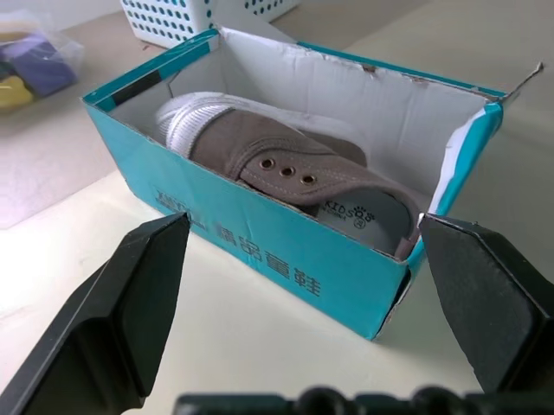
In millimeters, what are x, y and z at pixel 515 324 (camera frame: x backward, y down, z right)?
(-63, 22, 44)

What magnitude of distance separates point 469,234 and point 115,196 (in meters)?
0.232

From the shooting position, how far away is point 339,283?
145mm

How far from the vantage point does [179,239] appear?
0.094 m

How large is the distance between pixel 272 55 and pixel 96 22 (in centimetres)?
39.5

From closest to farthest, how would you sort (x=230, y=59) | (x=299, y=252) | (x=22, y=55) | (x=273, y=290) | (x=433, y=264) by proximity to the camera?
1. (x=433, y=264)
2. (x=299, y=252)
3. (x=273, y=290)
4. (x=230, y=59)
5. (x=22, y=55)

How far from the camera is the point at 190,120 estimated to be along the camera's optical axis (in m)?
0.182

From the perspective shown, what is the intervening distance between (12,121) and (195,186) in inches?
11.04

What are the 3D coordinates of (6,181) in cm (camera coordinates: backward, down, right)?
(-26.6, -2.2, -21.4)

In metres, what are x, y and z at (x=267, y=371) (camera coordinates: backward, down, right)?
(-0.163, 0.078, -0.005)

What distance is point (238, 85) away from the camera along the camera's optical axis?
10.05 inches

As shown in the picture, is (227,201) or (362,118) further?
(362,118)

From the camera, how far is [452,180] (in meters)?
0.143

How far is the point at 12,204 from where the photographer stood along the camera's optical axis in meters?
0.250

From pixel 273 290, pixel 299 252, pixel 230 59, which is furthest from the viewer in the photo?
pixel 230 59

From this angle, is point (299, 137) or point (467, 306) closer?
point (467, 306)

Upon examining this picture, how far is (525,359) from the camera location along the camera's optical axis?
0.061 m

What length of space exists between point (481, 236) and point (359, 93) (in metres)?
0.145

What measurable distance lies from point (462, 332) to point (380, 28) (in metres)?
0.394

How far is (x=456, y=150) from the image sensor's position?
156 millimetres

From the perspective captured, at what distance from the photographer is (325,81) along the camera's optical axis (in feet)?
0.686

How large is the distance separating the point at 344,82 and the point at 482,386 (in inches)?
6.79

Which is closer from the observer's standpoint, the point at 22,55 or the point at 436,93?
the point at 436,93
